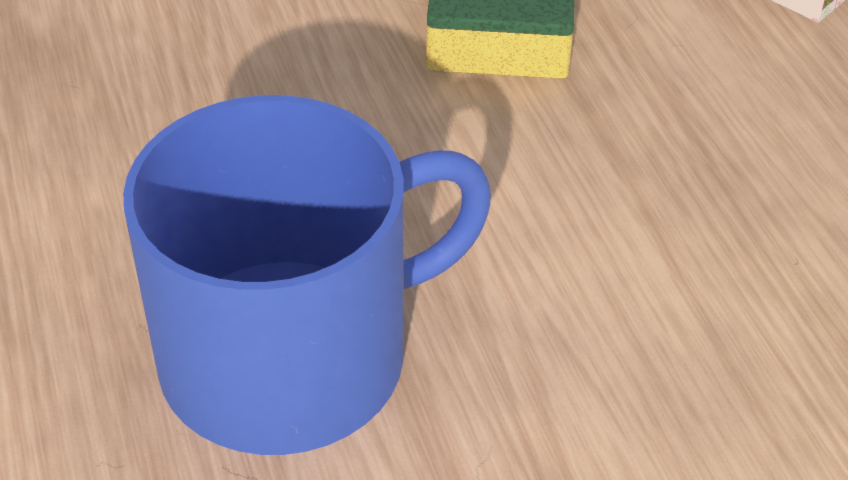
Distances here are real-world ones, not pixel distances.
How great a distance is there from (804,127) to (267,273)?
0.232 m

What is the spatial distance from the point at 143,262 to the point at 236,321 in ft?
0.113

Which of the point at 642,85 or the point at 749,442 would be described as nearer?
the point at 749,442

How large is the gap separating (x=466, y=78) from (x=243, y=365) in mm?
213

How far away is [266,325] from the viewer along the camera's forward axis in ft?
1.357

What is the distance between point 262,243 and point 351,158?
2.40 inches

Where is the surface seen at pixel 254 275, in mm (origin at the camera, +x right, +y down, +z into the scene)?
(-62, 13, 511)

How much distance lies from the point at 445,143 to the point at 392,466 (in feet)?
0.520

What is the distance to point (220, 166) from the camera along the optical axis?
1.555 feet

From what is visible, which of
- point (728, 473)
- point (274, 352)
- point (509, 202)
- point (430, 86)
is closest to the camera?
point (274, 352)

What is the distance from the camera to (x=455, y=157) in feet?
1.507

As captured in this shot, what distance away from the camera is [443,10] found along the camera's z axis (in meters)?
0.580

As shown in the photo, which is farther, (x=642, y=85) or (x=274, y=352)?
(x=642, y=85)

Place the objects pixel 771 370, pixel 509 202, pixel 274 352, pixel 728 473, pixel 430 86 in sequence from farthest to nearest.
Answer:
pixel 430 86 → pixel 509 202 → pixel 771 370 → pixel 728 473 → pixel 274 352

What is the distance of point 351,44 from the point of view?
0.612 metres

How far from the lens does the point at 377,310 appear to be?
0.436 meters

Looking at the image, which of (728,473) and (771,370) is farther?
(771,370)

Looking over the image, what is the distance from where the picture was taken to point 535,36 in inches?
22.85

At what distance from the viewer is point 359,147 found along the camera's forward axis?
0.459 metres

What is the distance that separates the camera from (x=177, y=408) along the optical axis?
18.39 inches

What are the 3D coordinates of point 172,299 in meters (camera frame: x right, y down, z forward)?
(-0.075, 0.018, 0.418)

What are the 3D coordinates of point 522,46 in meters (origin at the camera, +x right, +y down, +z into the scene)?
(0.041, -0.081, 0.583)

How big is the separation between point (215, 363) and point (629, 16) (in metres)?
0.287
